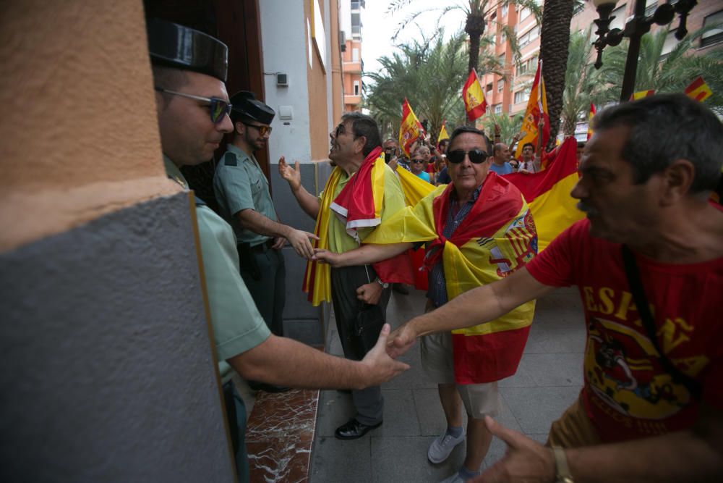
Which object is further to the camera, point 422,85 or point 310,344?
point 422,85

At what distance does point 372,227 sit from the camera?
2479mm

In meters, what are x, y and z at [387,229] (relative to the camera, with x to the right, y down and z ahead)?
(0.17, -0.08, 2.44)

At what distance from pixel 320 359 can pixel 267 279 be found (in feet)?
6.34

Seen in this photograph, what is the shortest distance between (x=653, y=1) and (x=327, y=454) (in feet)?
102

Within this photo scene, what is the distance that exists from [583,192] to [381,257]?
137 centimetres

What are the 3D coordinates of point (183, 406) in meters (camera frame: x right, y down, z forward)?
(-0.39, 0.36, 0.81)

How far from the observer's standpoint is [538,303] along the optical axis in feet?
17.3

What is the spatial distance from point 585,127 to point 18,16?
26.3 metres

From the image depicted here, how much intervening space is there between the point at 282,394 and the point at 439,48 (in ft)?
62.4

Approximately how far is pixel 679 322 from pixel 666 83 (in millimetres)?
22247

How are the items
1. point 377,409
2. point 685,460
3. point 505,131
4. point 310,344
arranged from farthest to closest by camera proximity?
point 505,131 → point 310,344 → point 377,409 → point 685,460

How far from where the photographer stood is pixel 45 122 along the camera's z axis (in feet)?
1.70

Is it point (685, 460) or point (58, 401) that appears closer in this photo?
point (58, 401)

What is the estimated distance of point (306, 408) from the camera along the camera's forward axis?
116 inches

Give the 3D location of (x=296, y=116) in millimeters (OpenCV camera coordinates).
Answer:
(-635, -1214, 3592)

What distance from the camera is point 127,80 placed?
0.69 m

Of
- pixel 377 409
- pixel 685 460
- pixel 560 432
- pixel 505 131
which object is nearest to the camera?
pixel 685 460

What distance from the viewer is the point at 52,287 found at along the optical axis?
19.0 inches

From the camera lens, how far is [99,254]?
56 centimetres

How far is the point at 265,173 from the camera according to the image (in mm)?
3557

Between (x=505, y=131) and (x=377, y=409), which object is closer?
(x=377, y=409)

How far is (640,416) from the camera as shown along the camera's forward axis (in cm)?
128
